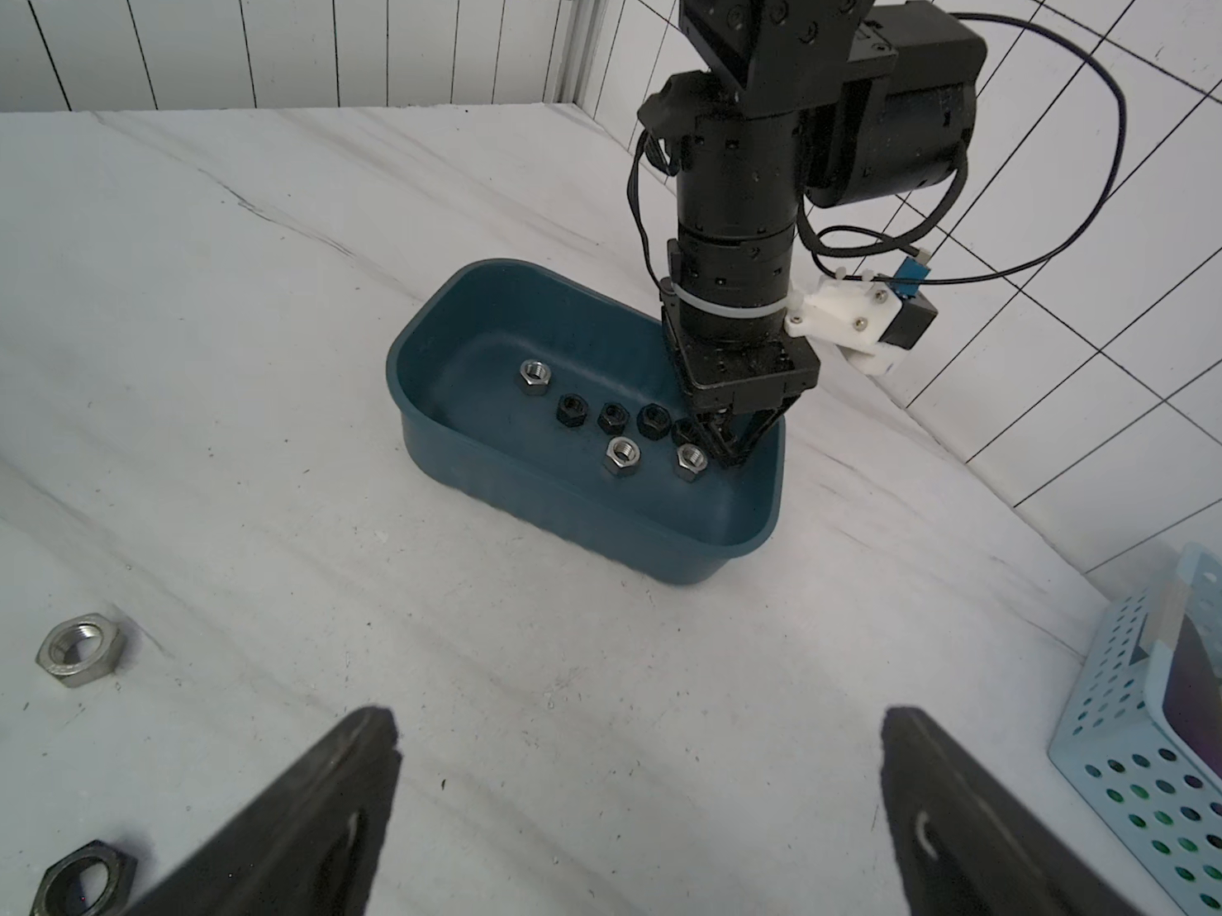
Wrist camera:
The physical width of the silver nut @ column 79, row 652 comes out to 30 mm.
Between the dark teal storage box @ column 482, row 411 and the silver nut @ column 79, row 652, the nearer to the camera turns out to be the silver nut.
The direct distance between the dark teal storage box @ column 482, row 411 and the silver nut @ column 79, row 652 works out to 225 mm.
